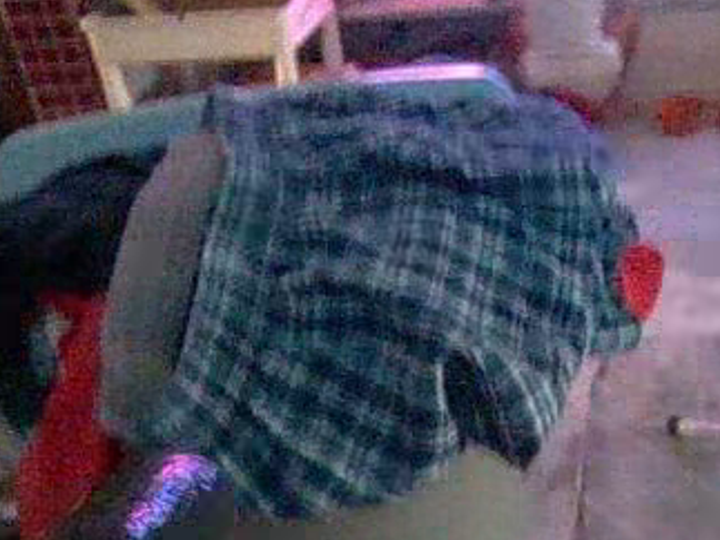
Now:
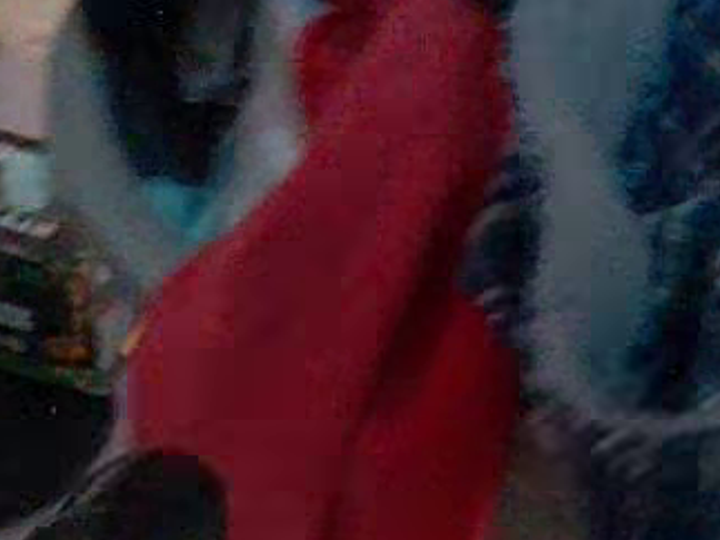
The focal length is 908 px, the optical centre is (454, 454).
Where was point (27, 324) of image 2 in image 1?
out of view
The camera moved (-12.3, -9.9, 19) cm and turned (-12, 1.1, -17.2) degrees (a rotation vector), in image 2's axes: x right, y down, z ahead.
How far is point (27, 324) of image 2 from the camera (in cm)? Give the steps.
In image 1: out of view, so can't triangulate
Estimated depth ≈ 82.2 cm
